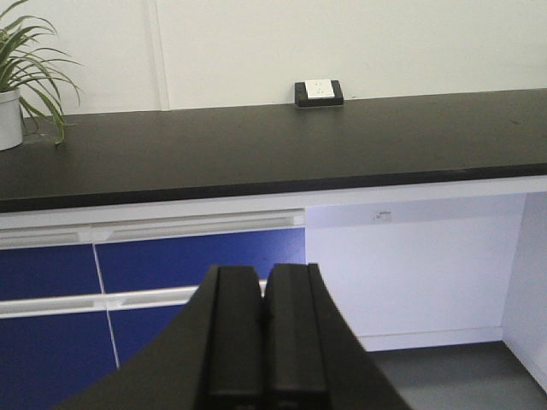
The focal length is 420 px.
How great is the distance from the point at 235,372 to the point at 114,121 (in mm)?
1276

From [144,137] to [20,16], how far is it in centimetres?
54.0

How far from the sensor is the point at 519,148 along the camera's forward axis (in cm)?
87.9

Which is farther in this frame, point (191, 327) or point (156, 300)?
point (156, 300)

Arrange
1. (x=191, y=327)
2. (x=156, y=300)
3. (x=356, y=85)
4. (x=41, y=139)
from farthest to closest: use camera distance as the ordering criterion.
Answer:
(x=356, y=85) → (x=41, y=139) → (x=156, y=300) → (x=191, y=327)

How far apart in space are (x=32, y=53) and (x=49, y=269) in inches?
28.62

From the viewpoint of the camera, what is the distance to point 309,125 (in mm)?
1139

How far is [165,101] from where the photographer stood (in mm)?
1343

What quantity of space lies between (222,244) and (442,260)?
2.655 feet

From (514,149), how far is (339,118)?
0.451 meters

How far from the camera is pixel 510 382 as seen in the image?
1253 mm

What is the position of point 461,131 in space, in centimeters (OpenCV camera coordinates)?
(46.8, -13.3, 101.6)

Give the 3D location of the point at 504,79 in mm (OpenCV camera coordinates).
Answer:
(831, -374, 1478)

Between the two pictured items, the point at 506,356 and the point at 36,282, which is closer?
the point at 36,282

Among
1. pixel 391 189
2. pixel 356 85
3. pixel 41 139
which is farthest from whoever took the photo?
pixel 356 85

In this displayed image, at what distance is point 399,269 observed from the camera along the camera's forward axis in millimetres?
1329

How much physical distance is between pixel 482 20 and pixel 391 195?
3.040 feet

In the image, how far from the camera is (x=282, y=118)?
1.231 meters

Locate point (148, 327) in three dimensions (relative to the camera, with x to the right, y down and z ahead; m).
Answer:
(-0.245, 0.295, 0.894)

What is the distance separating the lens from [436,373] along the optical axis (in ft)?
4.261

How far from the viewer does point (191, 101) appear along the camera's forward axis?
1.355 metres

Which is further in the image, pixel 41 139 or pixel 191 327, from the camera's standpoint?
pixel 41 139

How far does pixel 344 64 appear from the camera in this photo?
1.380 metres
